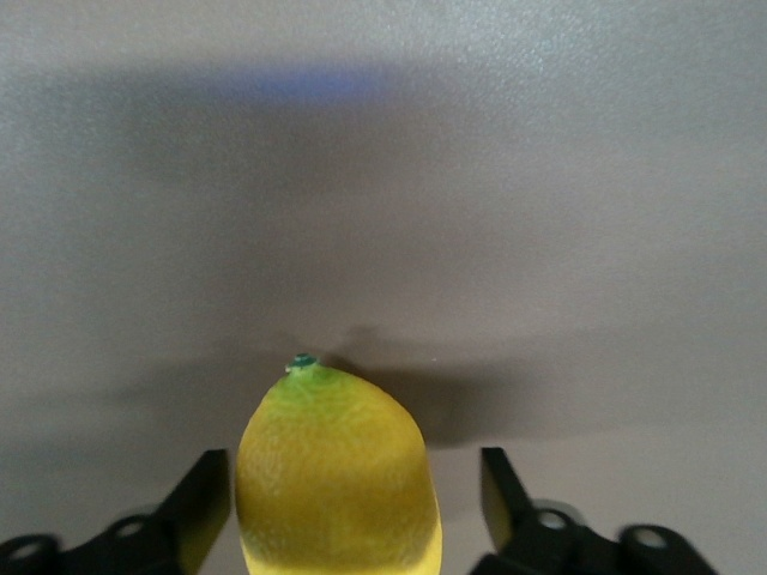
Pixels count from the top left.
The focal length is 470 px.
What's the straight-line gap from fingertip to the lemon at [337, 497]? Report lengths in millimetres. The lemon at [337, 497] is 43mm away.
